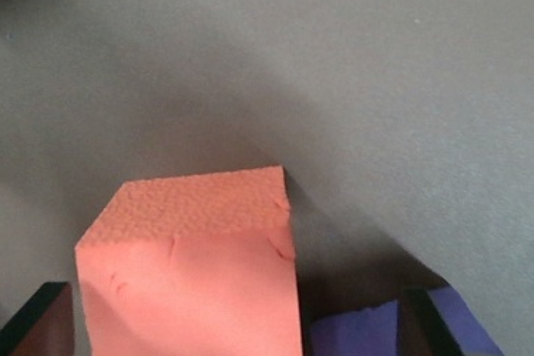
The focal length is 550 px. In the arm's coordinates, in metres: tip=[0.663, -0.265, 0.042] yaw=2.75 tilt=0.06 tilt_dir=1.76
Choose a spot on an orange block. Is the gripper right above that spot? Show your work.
Orange block: at (191, 308)
Going straight down, the gripper lands at: (236, 315)
Error right in the picture ≈ -0.012 m
Error up in the picture ≈ 0.009 m
Picture right, in the arm's axes = (cos(yaw), sin(yaw)) = (cos(2.75), sin(2.75)) = (-0.924, 0.382)
Picture up, in the arm's axes = (-sin(yaw), cos(yaw)) = (-0.382, -0.924)
Move = error right × picture right + error up × picture up = -0.012 × (-0.924, 0.382) + 0.009 × (-0.382, -0.924) = (0.008, -0.013) m
New position = tip + move = (0.663, -0.265) + (0.008, -0.013) = (0.671, -0.278) m
Distance to move = √(0.008² + (-0.013)²) = 0.015 m
Lined up (within 0.02 m)? 0.015 < 0.02, so yes
